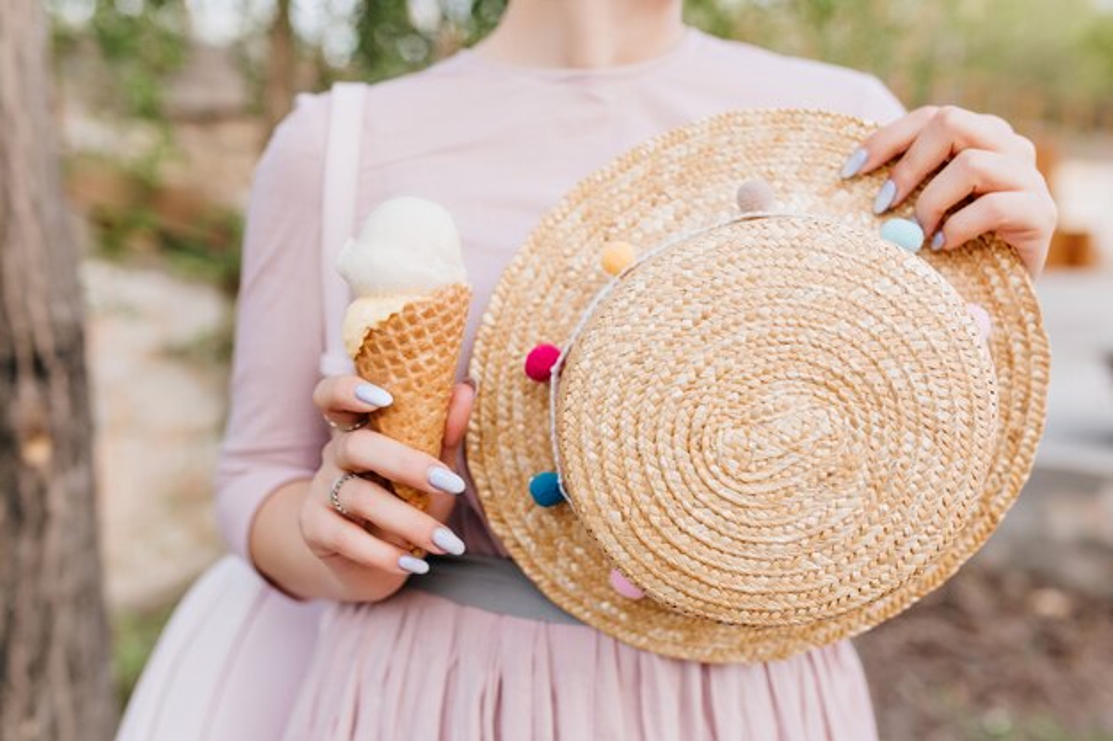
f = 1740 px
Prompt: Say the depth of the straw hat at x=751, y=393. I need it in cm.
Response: 94.6 cm from the camera.

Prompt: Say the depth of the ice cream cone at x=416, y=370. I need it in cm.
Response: 94.9 cm from the camera.

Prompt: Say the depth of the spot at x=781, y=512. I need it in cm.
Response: 93.9 cm from the camera.

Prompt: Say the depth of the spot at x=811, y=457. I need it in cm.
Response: 94.3 cm from the camera.

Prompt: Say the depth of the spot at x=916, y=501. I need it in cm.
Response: 93.5 cm from the camera.

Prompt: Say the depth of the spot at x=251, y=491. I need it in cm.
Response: 113.6 cm from the camera.

